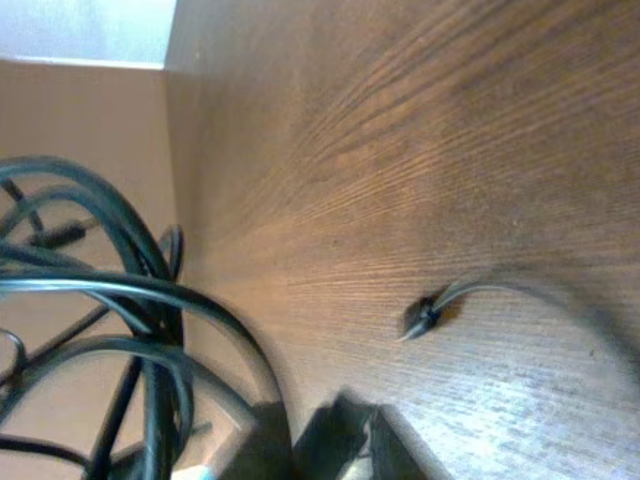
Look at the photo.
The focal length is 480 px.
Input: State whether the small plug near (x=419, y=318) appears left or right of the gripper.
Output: right
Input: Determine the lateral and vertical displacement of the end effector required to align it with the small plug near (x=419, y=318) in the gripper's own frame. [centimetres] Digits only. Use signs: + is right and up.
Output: (4.1, -5.0)
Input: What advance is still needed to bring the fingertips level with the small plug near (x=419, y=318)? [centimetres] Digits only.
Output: 11.8
